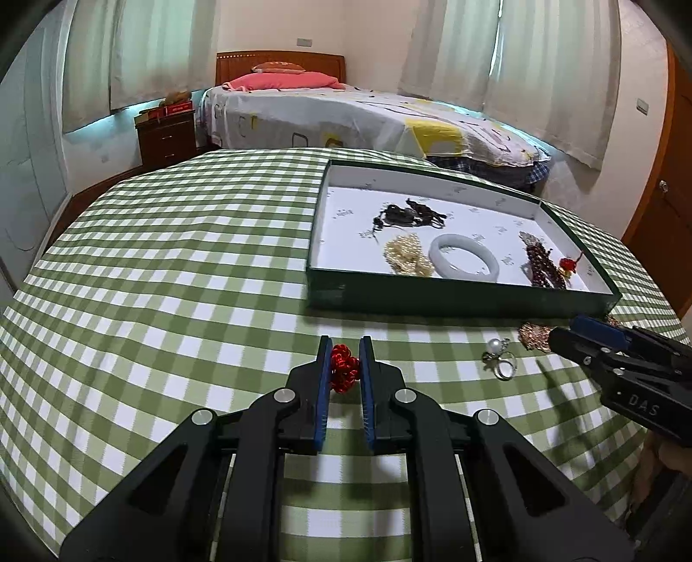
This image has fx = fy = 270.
(1) The bed at [367, 117] — depth? Reply in plain English.
Solution: In this image, the depth of the bed at [367, 117] is roughly 549 mm.
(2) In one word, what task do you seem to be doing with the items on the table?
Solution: Sorting
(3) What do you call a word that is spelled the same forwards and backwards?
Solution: A palindrome
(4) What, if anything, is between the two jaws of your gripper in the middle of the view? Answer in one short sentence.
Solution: A small red beaded or knotted item is between the jaws.
(5) Give an estimate of the distance between the red knotted charm at [343, 373] and the wooden nightstand at [166, 136]. Reply in plain English.
Solution: A straight line from the red knotted charm at [343, 373] to the wooden nightstand at [166, 136] would be 2094 mm long.
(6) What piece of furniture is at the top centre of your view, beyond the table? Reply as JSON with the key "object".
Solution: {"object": "bed"}
(7) What depth does the camera see the spot at [160, 366] at? Reply in plain English.
Solution: The spot at [160, 366] has a depth from the camera of 125 mm.
